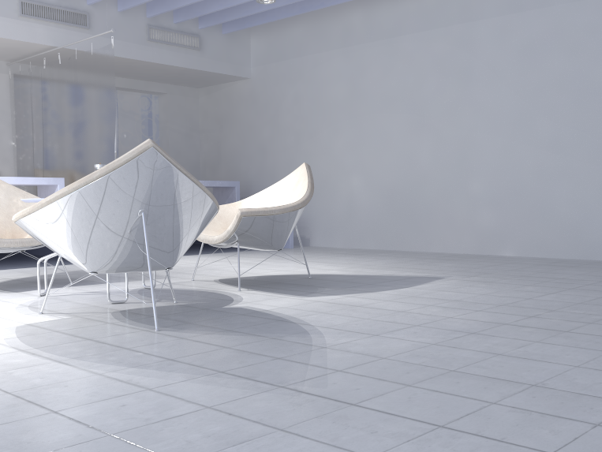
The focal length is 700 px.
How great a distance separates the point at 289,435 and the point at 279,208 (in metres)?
2.54

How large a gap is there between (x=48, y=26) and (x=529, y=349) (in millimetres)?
5759

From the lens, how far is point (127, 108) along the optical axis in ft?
28.3

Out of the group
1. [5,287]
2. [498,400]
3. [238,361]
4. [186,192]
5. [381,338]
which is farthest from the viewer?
[5,287]

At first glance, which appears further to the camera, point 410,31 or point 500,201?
point 410,31

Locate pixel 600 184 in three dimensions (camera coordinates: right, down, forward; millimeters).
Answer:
(2433, -338, 5785)

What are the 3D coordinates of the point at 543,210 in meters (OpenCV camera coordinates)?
(2.09, -0.13, 6.11)

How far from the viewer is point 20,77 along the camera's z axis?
7.10 meters

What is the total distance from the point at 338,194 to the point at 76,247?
499 centimetres

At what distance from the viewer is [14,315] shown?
313 centimetres

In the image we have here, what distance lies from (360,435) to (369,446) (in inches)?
2.7

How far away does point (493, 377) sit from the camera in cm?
199

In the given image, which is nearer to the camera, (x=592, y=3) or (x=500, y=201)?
(x=592, y=3)

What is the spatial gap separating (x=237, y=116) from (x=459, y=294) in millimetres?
5495

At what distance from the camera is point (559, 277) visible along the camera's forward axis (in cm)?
457

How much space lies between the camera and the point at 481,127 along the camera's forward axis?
648 centimetres

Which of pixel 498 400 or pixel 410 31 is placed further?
pixel 410 31

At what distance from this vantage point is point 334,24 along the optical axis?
7.62m

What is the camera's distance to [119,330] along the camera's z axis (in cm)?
276

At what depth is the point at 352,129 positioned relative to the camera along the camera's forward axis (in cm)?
750

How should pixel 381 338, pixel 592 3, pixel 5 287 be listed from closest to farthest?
pixel 381 338, pixel 5 287, pixel 592 3

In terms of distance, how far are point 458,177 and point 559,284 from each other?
2606 millimetres

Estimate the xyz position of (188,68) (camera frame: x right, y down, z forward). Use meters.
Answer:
(-1.26, -1.75, 7.83)
